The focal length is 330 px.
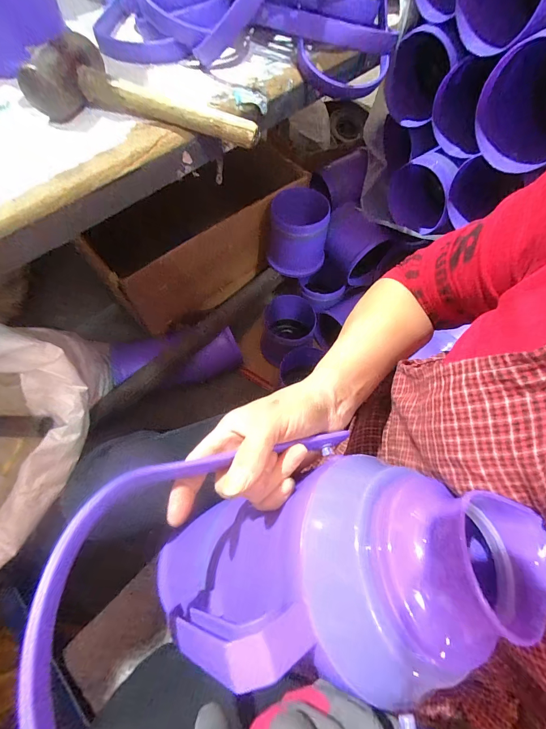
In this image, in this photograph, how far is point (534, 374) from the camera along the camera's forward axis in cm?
17.0

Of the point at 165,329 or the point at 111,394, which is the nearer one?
the point at 111,394

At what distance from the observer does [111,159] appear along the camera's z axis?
39.2 cm

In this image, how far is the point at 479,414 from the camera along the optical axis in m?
0.193

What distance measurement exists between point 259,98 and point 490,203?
0.447 metres

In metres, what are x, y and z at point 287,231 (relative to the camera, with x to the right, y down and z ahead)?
(0.034, -0.316, 0.773)

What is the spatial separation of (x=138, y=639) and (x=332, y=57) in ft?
3.391

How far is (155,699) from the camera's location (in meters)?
0.312

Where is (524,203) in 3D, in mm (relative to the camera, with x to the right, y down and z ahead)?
(177, -113, 229)

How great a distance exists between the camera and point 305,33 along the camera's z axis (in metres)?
0.502

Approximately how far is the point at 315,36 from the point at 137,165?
36.0 centimetres

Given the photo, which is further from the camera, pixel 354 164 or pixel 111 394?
pixel 354 164

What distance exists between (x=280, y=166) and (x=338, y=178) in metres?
0.179

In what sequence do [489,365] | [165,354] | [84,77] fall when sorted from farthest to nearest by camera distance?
1. [165,354]
2. [84,77]
3. [489,365]

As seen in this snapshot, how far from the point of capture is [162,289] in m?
0.796

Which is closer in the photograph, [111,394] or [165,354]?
[111,394]

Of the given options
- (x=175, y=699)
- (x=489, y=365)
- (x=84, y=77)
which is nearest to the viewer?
(x=489, y=365)

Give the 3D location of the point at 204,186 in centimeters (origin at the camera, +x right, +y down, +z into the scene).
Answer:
(-17.0, -44.0, 80.6)

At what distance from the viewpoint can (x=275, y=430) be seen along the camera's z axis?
0.228 meters

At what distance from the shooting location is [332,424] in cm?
26.4

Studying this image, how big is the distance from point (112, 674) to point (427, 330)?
71.9 cm

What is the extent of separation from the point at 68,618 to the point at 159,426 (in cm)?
40.4

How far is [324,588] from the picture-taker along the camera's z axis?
20.6cm
